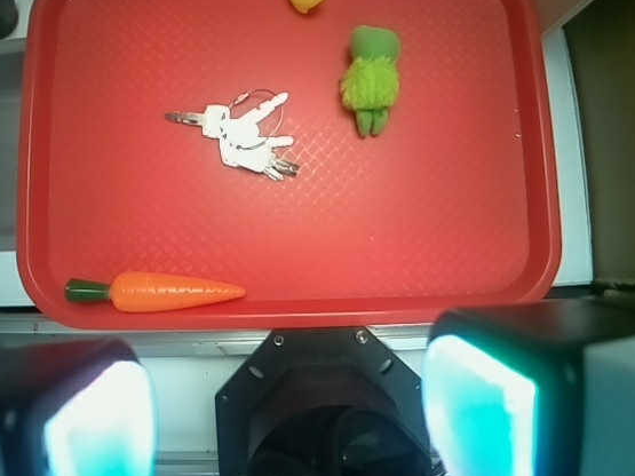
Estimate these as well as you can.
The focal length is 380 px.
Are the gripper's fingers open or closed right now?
Open
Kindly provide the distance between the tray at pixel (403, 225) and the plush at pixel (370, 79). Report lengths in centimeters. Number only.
11.1
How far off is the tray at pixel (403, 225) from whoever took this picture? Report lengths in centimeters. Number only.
29.7
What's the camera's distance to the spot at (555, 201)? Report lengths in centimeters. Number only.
29.4
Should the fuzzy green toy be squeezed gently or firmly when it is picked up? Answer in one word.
Gently
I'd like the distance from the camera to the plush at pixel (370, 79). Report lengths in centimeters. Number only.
26.7
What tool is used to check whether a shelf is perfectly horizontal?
A spirit level
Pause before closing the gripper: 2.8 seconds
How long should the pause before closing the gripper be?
2.8 seconds
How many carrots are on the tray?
Just one
